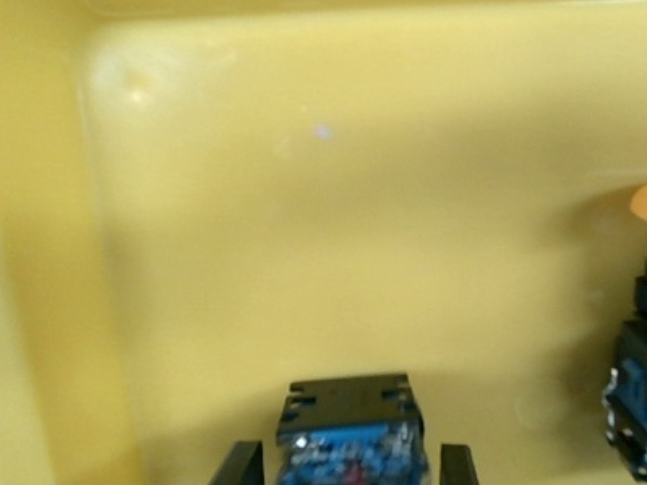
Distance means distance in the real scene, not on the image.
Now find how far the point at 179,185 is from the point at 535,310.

3.9 inches

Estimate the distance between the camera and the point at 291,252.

6.5 inches

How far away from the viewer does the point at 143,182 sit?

6.4 inches

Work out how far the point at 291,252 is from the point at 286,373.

1.3 inches

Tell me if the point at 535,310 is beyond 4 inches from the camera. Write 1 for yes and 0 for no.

1

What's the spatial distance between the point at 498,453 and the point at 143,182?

4.8 inches

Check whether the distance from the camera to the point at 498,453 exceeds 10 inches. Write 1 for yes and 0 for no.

0

